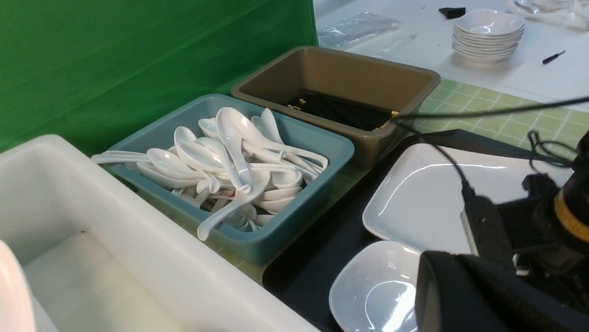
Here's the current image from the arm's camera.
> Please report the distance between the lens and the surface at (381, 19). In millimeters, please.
It's 1186 millimeters away.
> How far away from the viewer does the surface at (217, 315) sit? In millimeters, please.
Roughly 381 millimeters from the viewpoint.
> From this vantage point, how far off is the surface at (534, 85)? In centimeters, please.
It's about 82.7 centimeters away.
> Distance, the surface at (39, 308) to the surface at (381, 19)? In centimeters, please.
Roughly 106.4 centimeters in a straight line.
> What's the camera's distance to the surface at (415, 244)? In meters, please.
It's 0.535 meters away.
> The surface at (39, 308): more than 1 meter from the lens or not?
Nope.
